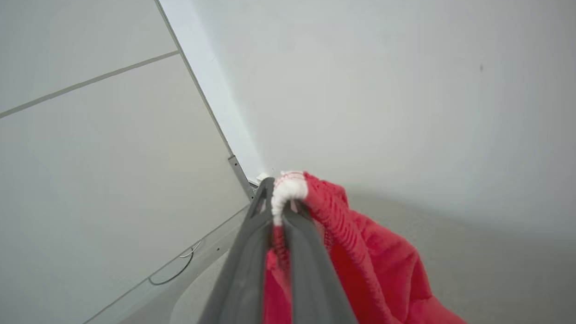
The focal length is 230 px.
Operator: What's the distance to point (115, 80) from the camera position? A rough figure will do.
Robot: 84 cm
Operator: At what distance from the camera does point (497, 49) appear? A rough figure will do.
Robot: 35 cm
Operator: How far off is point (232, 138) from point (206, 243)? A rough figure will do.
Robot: 54 cm
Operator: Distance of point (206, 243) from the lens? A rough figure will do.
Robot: 110 cm
